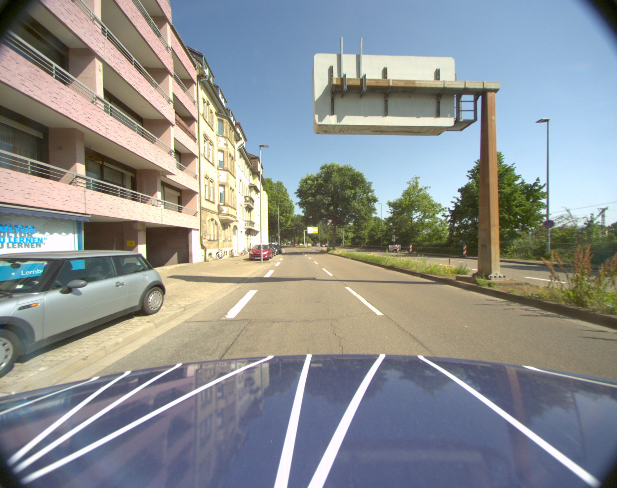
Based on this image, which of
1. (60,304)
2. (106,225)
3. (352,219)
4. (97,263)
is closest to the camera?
(60,304)

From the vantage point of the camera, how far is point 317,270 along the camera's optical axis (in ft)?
42.5

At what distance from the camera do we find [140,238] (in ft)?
39.5

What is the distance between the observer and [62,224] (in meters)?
7.38

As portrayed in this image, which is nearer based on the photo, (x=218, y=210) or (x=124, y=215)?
(x=124, y=215)

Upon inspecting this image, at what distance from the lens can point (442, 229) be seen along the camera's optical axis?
105ft

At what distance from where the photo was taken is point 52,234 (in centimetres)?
710

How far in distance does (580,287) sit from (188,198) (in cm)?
1956

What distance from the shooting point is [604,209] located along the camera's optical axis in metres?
18.0

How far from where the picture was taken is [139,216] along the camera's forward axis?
10550 mm

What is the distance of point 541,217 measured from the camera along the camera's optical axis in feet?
60.9

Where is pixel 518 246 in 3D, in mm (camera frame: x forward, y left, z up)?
(18766, -18082, 22)

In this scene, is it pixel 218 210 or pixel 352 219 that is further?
pixel 352 219

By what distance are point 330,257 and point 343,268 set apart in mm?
9724

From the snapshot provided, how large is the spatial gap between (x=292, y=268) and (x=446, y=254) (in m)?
19.3

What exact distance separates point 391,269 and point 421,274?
2.41 meters

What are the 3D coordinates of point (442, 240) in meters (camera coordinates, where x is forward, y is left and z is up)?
(32.63, -19.98, 0.84)

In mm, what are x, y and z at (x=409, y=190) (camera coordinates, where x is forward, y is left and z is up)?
(36430, -16838, 9368)

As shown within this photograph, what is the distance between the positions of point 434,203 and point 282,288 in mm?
36833

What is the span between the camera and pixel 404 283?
812 cm

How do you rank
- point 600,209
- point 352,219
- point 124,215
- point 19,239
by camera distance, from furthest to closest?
point 352,219, point 600,209, point 124,215, point 19,239

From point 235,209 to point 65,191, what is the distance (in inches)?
641

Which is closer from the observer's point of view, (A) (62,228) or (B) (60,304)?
(B) (60,304)
